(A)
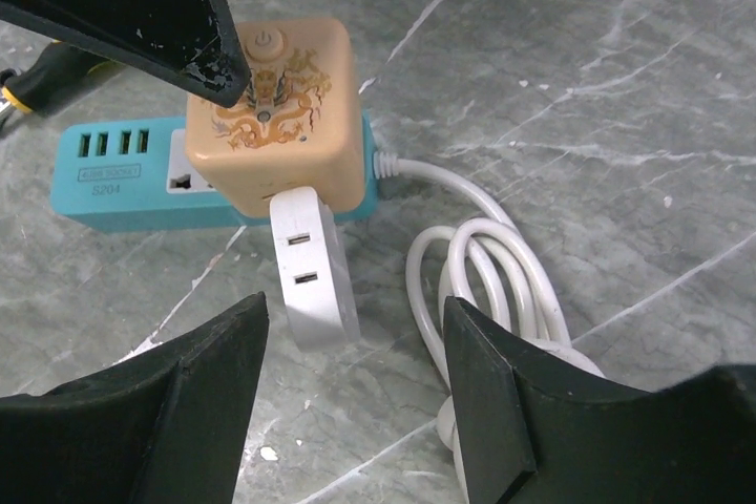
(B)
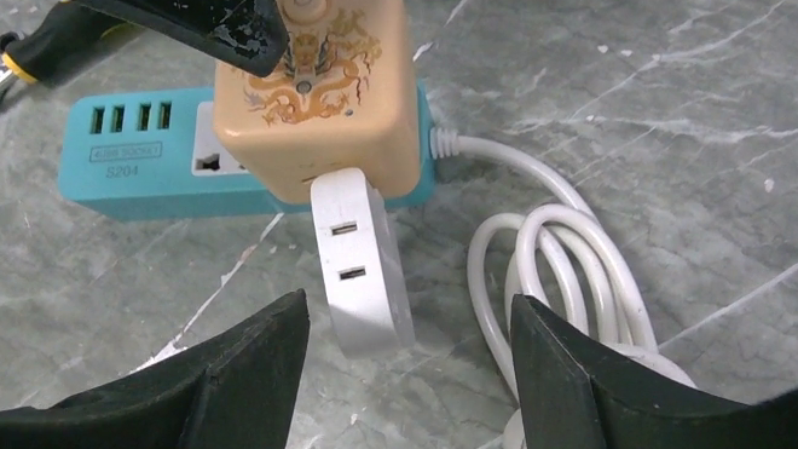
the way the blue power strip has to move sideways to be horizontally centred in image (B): right.
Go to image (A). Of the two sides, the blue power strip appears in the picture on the left.
